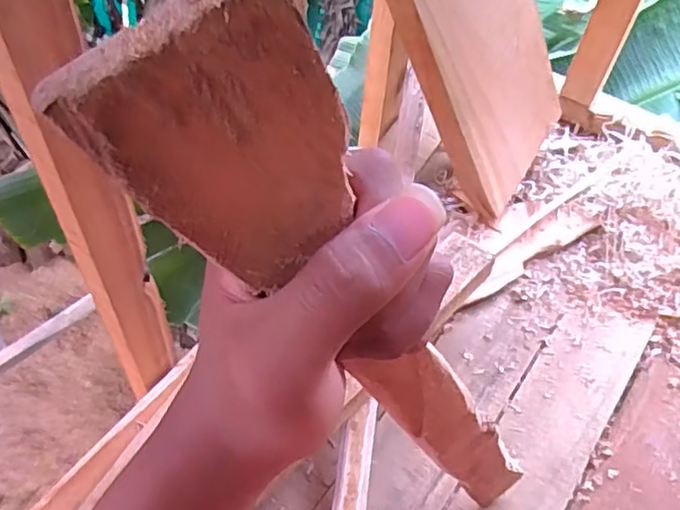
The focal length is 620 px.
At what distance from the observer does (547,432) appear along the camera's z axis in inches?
24.24

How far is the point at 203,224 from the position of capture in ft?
0.46

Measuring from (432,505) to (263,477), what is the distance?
0.40 meters

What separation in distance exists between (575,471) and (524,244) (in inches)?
10.14

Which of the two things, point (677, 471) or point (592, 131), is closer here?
point (677, 471)

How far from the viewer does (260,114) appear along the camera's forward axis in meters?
0.13

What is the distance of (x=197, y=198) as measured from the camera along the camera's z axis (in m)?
0.13

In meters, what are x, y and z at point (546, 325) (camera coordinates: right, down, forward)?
(0.224, 0.076, 0.693)

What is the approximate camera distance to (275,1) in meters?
0.11

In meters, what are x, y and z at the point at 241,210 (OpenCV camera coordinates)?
(-0.023, -0.010, 0.145)

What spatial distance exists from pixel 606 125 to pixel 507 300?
0.31 meters

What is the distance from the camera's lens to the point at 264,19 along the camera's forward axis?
111 mm

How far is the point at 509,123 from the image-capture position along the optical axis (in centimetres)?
72.4

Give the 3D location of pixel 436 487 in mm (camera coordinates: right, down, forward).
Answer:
(87, 213, 579)

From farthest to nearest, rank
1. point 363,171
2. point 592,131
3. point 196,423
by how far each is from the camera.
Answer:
point 592,131 → point 196,423 → point 363,171

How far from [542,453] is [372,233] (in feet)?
1.69

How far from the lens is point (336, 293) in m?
0.15

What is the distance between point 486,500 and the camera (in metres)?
0.57

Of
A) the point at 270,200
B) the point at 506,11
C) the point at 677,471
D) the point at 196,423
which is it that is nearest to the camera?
the point at 270,200

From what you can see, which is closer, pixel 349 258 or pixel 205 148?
pixel 205 148

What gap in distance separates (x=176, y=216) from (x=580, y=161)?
77.1 centimetres

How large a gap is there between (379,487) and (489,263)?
0.787ft
